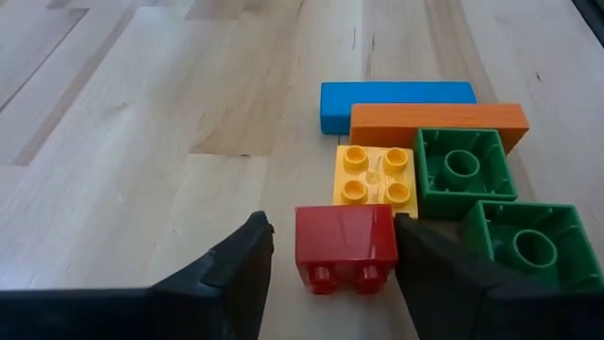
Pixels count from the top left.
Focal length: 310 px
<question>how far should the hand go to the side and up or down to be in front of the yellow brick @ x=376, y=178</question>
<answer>right 0.02 m; up 0.01 m</answer>
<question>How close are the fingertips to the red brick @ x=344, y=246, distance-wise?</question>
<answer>approximately 0.02 m</answer>
